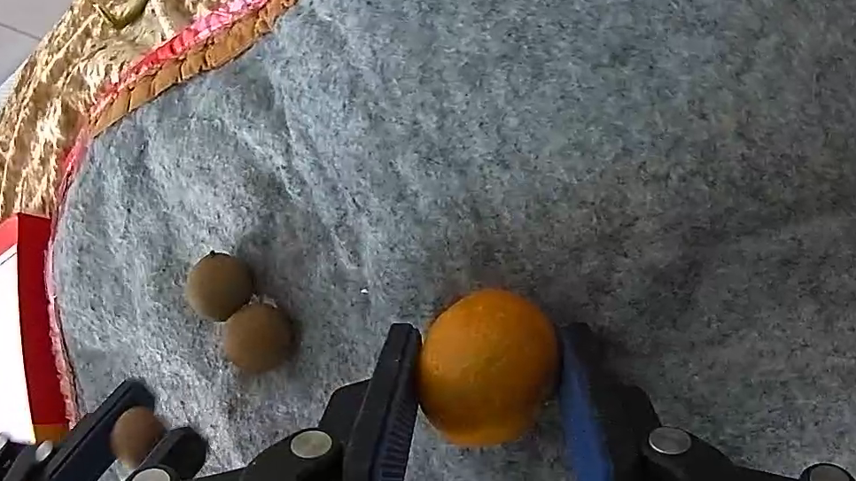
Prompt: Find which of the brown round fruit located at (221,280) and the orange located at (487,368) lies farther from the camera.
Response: brown round fruit

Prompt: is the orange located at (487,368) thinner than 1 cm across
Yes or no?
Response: no

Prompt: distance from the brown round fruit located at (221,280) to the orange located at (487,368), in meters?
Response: 0.098

